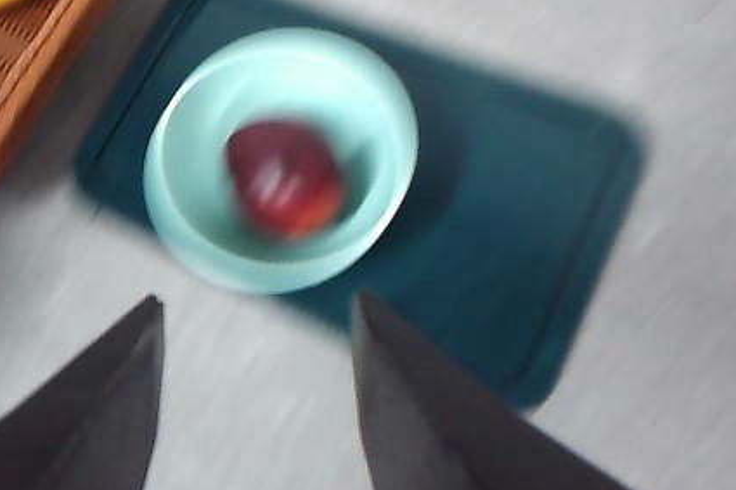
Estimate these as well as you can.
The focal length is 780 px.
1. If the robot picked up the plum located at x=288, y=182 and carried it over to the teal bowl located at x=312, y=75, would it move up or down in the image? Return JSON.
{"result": "up"}
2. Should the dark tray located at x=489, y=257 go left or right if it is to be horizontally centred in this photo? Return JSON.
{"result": "left"}
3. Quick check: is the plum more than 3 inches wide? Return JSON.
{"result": false}
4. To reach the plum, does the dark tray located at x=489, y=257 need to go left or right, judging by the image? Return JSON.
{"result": "left"}
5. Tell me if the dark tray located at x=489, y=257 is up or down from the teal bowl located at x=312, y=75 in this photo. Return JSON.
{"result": "down"}
